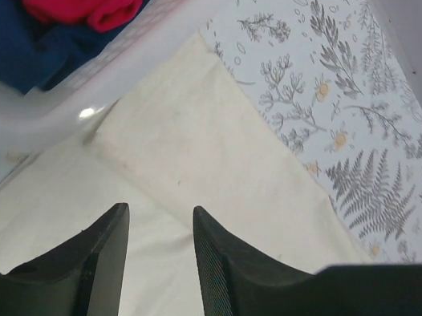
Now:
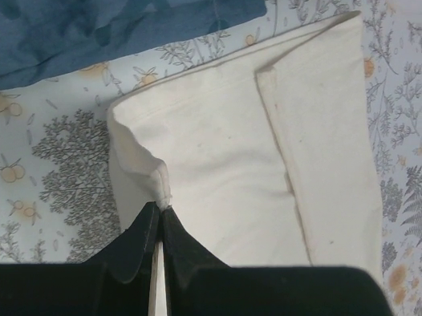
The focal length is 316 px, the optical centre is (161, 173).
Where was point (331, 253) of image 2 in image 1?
hidden
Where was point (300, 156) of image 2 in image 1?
[151, 231]
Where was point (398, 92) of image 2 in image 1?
[266, 101]
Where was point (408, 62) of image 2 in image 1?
[264, 62]
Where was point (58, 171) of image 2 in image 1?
out of view
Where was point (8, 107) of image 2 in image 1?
out of view
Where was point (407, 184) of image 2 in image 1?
[336, 187]
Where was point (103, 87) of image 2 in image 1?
out of view
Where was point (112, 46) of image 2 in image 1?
out of view
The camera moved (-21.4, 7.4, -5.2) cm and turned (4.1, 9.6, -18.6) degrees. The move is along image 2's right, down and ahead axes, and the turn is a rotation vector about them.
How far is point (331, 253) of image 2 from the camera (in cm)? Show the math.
Same point in image 1: hidden, so can't triangulate
Estimated depth ~ 37.8 cm
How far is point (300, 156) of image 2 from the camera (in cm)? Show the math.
Same point in image 1: (151, 231)
Lens distortion: small
Corrected for the turn = (151, 231) rotated by (-4.1, -9.6, 18.6) degrees = (75, 241)
Shift in x = 75 - 300 = -225 px
Pixels from centre = 75 - 161 = -86 px
Depth = (focal length * move right - pixels from centre * move ahead) / shift = (316 * (-21.4) - (-86) * (-5.2)) / (-225) = (-6762.4 - 447.2) / (-225) = -7209.6 / (-225) = 32.0 cm
